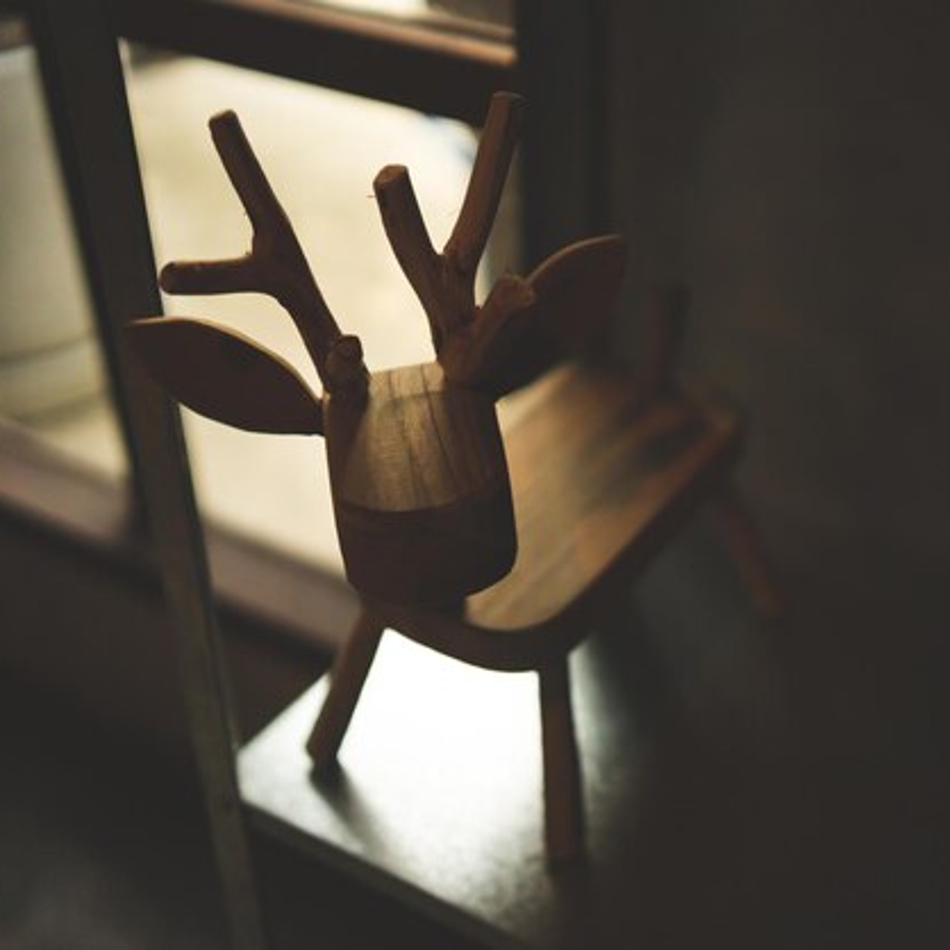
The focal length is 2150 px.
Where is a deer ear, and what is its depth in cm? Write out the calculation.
Pixel: (226, 376)
Endpoints: (126, 328), (321, 428)
Span in the image = √((321 − 126)² + (428 − 328)²) = 219 px
True span ≈ 13.3 cm
Distance = focal length × true span ÷ span in the image = 2150 × 13.3 ÷ 219 = 130.6 cm
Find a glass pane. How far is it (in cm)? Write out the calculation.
Pixel: (335, 246)
Endpoints: (285, 82), (298, 555)
Span in the image = √((298 − 285)² + (555 − 82)²) = 473 px
True span ≈ 43.8 cm
Distance = focal length × true span ÷ span in the image = 2150 × 43.8 ÷ 473 = 199.1 cm
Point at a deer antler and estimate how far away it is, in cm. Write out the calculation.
Pixel: (271, 267)
Endpoints: (210, 119), (344, 394)
Span in the image = √((344 − 210)² + (394 − 119)²) = 306 px
True span ≈ 18.5 cm
Distance = focal length × true span ÷ span in the image = 2150 × 18.5 ÷ 306 = 130.0 cm
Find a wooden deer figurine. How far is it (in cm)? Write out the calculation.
Pixel: (396, 414)
Endpoints: (232, 114), (560, 857)
Span in the image = √((560 − 232)² + (857 − 114)²) = 812 px
True span ≈ 49.5 cm
Distance = focal length × true span ÷ span in the image = 2150 × 49.5 ÷ 812 = 131.1 cm
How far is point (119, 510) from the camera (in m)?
2.22
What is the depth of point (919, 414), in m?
1.75
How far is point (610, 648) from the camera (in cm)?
173.6
